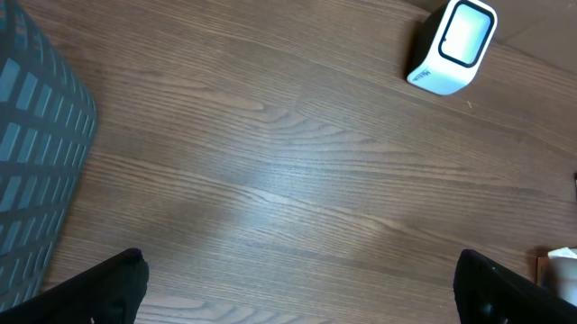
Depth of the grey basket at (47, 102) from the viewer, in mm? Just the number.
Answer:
225
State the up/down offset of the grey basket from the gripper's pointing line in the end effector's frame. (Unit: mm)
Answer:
16 up
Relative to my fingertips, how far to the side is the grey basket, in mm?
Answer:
189 to the left
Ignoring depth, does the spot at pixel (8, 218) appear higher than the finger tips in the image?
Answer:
yes
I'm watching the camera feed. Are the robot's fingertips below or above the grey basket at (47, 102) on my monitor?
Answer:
below
